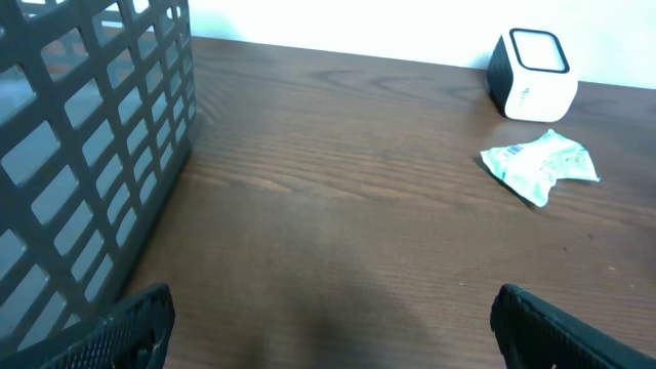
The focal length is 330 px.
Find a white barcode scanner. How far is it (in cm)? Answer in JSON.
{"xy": [531, 78], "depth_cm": 41.7}
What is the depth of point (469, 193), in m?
0.337
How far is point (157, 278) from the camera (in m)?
0.239
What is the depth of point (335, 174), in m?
0.337
